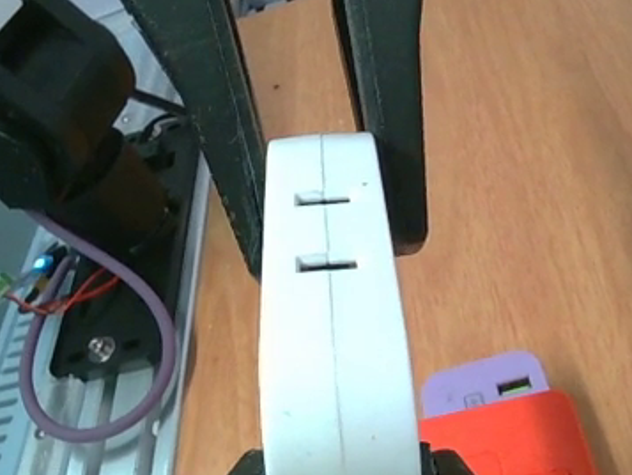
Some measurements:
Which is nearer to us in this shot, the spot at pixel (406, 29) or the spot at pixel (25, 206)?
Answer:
Going with the spot at pixel (406, 29).
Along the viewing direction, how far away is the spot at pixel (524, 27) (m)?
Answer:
Depth: 0.443 meters.
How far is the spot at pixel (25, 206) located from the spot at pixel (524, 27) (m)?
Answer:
0.318 meters or so.
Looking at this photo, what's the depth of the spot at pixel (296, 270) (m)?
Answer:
I'd estimate 0.086 meters.
